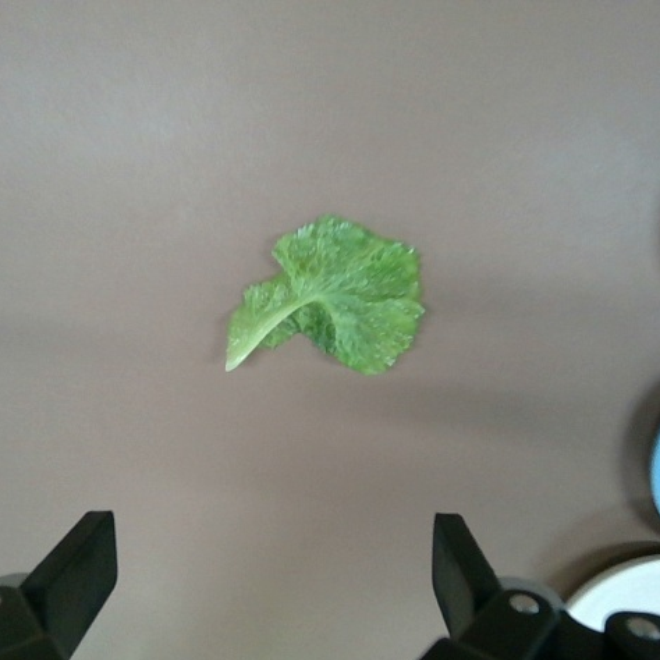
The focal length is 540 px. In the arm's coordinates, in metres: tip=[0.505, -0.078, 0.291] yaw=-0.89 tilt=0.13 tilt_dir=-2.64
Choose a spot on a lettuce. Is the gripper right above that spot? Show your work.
Lettuce: pixel (346, 291)
Going straight down, the gripper lands at: (303, 338)
Gap right in the image ≈ 0.035 m
Gap up in the image ≈ 0.040 m
Image right, in the arm's axes = (cos(yaw), sin(yaw)) = (cos(-0.89), sin(-0.89)) = (0.629, -0.777)
Image up, in the arm's axes = (-sin(yaw), cos(yaw)) = (0.777, 0.629)
Move = gap right · image right + gap up · image up = 0.035 · (0.629, -0.777) + 0.040 · (0.777, 0.629) = (0.053, -0.002) m
New position = tip + move = (0.505, -0.078) + (0.053, -0.002) = (0.558, -0.080) m
Length of the move = √(0.053² + (-0.002)²) = 0.053 m
Lined up (within 0.02 m)? 0.053 ≥ 0.02, so no
